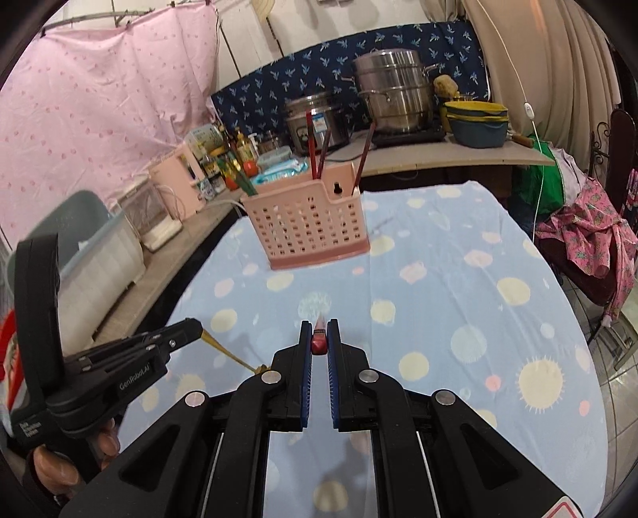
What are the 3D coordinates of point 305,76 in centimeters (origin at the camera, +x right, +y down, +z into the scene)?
(-7.6, -94.8, 95.1)

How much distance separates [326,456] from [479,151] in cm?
86.2

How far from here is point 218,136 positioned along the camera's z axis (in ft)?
3.891

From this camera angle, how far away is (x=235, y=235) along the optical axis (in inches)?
24.01

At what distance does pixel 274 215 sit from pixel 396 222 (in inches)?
9.34

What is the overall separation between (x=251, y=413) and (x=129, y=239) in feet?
2.144

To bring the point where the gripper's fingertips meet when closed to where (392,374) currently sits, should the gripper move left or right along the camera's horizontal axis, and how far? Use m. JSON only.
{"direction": "right", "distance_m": 0.078}

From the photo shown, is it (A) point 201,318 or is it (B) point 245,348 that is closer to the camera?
(B) point 245,348

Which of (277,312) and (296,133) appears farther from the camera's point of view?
(296,133)

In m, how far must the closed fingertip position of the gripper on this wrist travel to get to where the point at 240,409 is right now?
0.074

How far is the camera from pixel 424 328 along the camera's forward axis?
27.6 cm

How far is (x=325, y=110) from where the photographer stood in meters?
0.850

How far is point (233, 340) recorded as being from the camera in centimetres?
34.9

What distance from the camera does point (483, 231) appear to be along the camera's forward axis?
0.371 m

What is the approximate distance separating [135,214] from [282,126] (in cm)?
91.1

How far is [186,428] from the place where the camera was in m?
0.048

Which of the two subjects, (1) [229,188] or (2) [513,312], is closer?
(2) [513,312]

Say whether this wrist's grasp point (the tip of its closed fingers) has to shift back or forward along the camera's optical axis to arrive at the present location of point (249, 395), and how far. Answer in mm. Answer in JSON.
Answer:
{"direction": "back", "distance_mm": 64}

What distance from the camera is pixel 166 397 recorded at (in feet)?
0.951

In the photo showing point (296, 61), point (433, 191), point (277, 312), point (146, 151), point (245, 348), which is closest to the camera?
point (245, 348)

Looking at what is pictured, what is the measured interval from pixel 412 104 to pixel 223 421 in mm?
945

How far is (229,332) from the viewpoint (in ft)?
1.194

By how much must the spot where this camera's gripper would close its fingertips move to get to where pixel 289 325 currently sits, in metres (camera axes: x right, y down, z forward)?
(-0.045, 0.046, 0.214)

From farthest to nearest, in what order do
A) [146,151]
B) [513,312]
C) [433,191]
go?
1. [146,151]
2. [433,191]
3. [513,312]

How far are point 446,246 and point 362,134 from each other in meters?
0.955

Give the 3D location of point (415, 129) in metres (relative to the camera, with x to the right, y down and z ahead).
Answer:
(0.345, -0.502, 0.748)

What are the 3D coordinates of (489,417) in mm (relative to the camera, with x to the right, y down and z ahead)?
(168, 149, 169)
